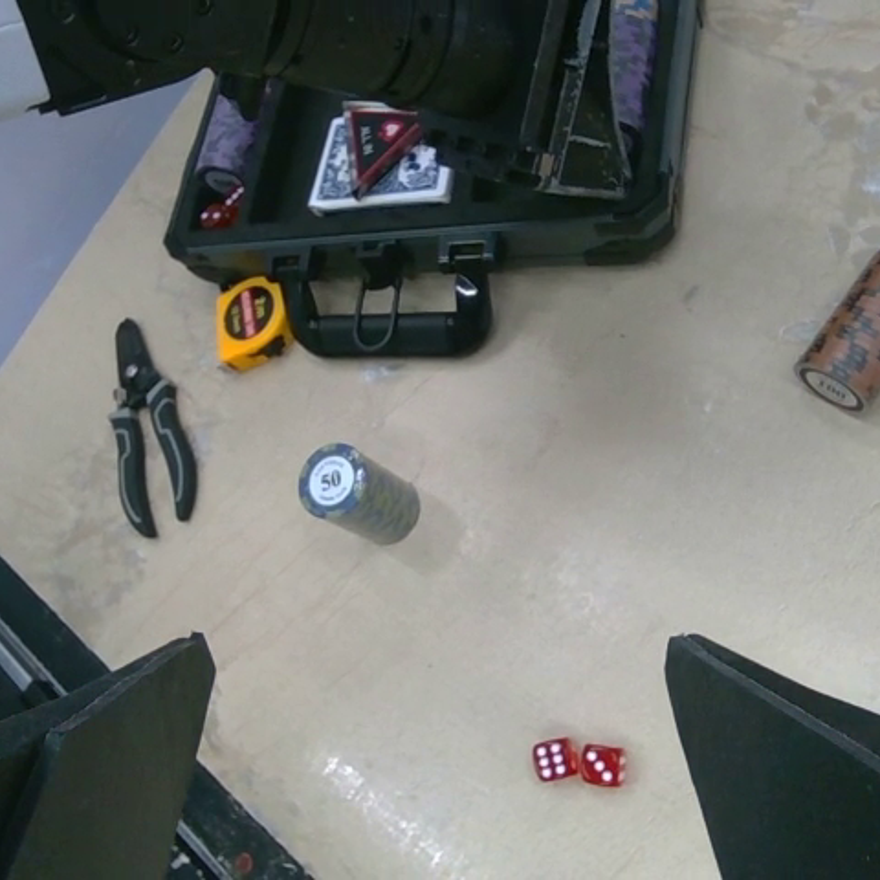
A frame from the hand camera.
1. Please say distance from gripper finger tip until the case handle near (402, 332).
34.1 centimetres.
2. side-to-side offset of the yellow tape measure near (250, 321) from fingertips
12.5 centimetres left.
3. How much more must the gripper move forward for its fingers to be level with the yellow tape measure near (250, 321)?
36.4 centimetres.
